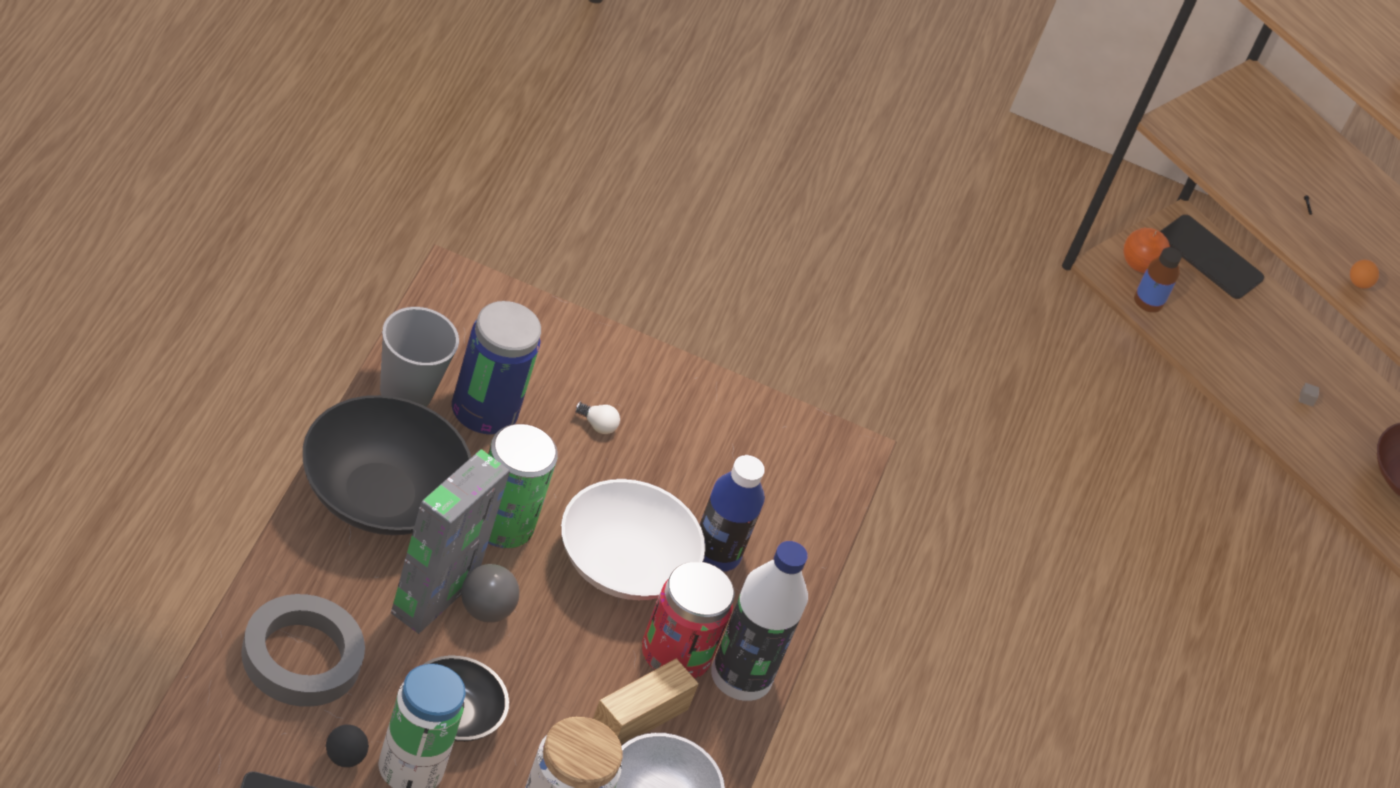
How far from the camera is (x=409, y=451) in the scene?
3367 millimetres

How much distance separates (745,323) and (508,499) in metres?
1.503

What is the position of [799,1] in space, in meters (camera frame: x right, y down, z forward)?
(0.155, -0.611, 5.214)

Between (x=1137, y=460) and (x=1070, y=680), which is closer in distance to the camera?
(x=1070, y=680)

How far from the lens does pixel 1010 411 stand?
4.745 m

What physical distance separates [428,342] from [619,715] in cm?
47.7

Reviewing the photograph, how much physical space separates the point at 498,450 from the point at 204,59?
1743 millimetres

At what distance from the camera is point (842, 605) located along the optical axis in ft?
14.568

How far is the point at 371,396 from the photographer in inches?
131.98

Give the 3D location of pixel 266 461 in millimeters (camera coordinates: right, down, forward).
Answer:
(-566, 88, 4370)

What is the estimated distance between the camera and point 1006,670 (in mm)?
4434

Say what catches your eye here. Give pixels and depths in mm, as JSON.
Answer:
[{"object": "ball", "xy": [490, 593], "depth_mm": 3224}]

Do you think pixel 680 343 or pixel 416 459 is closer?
pixel 416 459

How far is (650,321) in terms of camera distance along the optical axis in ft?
15.402

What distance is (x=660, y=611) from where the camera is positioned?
3.221 m

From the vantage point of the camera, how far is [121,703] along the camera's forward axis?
4.072 meters

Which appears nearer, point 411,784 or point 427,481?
point 411,784

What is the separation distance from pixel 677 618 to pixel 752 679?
105 mm
